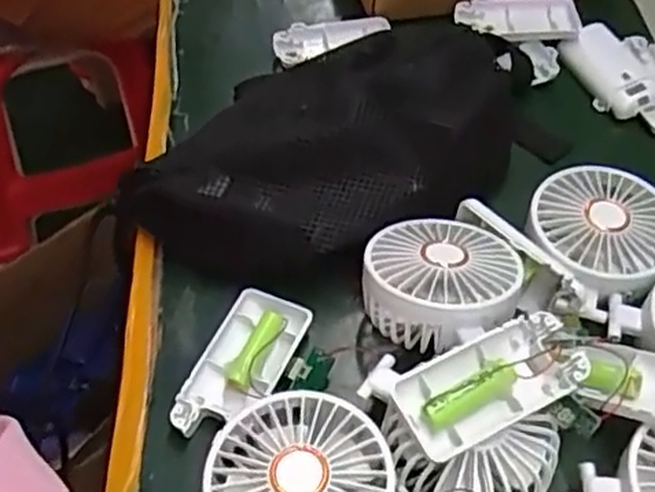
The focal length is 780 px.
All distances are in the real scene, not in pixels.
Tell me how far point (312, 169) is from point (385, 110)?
60mm

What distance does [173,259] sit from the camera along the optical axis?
0.493m

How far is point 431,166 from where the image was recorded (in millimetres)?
479

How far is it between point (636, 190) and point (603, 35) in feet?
0.616

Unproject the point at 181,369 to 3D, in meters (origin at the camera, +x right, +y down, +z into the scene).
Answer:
(-0.082, 0.069, 0.441)

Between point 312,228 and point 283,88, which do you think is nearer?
point 312,228

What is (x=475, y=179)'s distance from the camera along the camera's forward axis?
48.6 centimetres

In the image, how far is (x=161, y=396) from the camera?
0.434 meters

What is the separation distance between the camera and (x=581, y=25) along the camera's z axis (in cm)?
60.4

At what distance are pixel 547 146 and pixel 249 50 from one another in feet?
0.800

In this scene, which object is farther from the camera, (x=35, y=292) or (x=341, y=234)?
(x=35, y=292)

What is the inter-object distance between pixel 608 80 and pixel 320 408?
0.353m

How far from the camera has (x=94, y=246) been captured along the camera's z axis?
110.7cm

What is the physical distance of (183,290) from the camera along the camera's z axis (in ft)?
1.577

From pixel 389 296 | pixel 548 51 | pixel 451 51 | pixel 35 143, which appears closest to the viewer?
pixel 389 296

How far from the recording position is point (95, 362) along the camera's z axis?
1138 mm

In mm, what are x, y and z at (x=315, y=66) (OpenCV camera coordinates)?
(-8, -120, 521)

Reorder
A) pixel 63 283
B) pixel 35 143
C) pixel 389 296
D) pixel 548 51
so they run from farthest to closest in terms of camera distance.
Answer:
pixel 35 143, pixel 63 283, pixel 548 51, pixel 389 296

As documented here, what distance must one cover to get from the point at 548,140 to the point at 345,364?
0.233m

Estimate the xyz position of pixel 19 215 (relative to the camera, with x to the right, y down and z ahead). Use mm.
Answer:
(-473, -48, 1214)

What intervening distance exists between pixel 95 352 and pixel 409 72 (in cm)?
79.6

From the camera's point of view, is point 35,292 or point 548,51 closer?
point 548,51

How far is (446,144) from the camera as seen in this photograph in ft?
1.619
